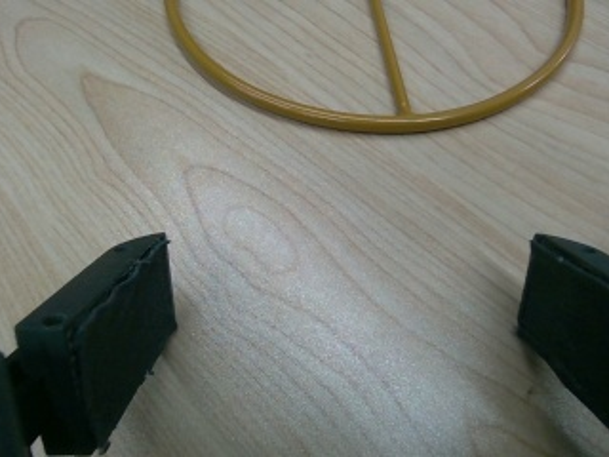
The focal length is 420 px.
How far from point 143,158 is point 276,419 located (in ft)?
0.269

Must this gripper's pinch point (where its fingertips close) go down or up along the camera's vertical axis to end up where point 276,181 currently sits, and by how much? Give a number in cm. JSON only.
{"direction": "up", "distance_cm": 2.0}

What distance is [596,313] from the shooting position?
6.6cm

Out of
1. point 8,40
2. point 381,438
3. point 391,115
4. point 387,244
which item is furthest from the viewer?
point 8,40

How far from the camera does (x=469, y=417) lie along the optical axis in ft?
0.289

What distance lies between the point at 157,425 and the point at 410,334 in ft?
0.195

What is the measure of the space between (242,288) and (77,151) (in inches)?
2.71

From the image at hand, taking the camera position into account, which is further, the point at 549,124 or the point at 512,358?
the point at 549,124

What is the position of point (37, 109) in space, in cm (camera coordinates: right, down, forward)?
(-8.6, -3.8, 13.3)

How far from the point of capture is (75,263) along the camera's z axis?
10.7 cm

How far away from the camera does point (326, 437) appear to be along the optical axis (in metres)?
0.087

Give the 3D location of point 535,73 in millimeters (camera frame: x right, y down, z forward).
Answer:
(76, -51, 133)

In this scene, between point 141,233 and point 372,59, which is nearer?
point 141,233

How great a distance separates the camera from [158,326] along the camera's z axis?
0.265 ft

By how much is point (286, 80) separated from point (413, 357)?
0.310ft

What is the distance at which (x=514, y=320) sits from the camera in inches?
3.85

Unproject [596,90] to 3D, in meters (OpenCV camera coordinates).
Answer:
(0.096, -0.045, 0.133)

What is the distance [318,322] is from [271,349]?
13 mm

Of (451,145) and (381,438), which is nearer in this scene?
(381,438)

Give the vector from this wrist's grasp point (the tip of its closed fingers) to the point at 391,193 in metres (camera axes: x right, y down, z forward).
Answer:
(0.014, -0.016, 0.003)

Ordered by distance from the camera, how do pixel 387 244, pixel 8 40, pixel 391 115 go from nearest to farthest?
1. pixel 387 244
2. pixel 391 115
3. pixel 8 40

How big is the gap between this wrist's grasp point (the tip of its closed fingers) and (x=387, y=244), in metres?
0.012

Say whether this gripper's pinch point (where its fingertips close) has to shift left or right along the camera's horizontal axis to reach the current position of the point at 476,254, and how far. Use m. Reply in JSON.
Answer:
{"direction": "right", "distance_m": 0.034}

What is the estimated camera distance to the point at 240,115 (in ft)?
0.428

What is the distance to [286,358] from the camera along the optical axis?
3.73 inches

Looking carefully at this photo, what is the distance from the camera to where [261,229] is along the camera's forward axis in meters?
0.111

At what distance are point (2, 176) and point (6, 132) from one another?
0.017 metres
